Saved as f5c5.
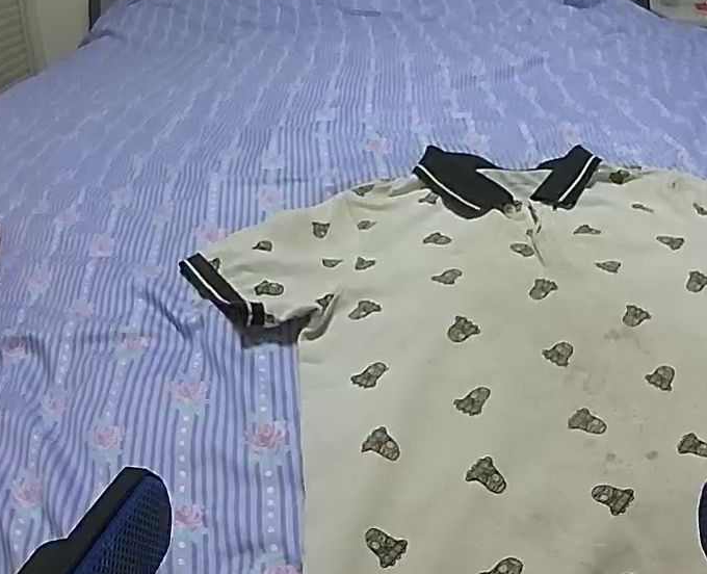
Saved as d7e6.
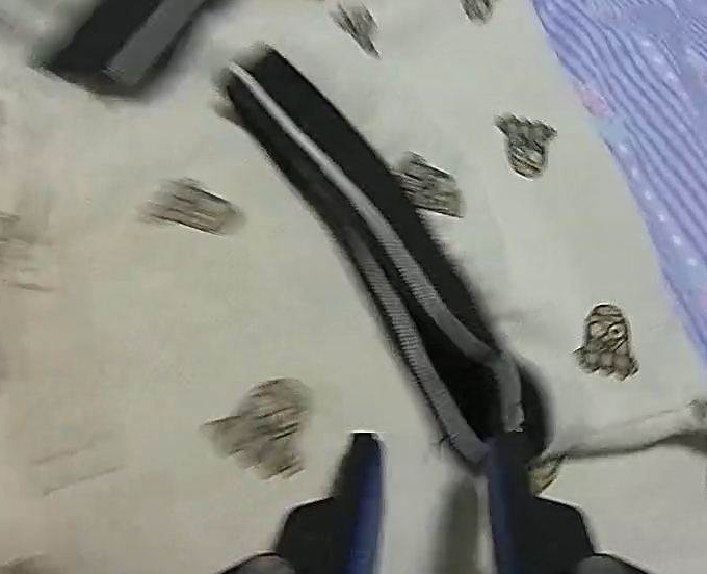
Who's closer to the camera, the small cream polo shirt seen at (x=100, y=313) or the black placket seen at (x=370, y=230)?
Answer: The small cream polo shirt.
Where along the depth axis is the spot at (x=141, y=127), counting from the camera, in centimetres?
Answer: About 15.5 cm.
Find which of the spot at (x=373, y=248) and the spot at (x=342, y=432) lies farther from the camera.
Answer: The spot at (x=373, y=248).
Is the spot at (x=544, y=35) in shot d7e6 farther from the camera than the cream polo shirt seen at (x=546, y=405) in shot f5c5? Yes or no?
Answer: No.
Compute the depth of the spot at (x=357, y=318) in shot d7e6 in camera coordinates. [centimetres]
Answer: About 14.6 cm.
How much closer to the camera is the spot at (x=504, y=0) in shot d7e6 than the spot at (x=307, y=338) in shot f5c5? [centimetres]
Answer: 18.2 cm.
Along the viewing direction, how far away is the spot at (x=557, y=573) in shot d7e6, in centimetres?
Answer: About 7.6 cm.
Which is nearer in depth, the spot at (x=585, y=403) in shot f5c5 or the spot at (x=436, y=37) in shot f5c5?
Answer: The spot at (x=585, y=403) in shot f5c5.
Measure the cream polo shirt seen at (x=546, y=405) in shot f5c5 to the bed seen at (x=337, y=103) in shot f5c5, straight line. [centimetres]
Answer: About 52.5 cm.
